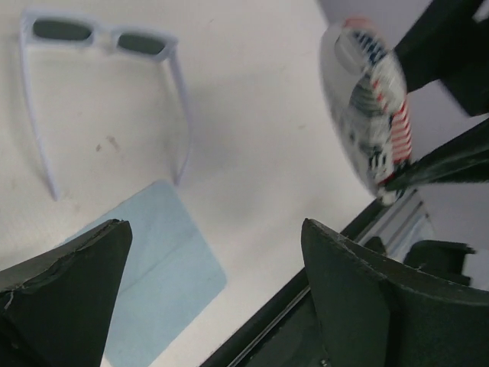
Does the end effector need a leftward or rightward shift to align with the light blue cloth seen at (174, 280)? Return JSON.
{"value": "left"}

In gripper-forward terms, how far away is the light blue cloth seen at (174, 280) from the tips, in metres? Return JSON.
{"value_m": 0.060}

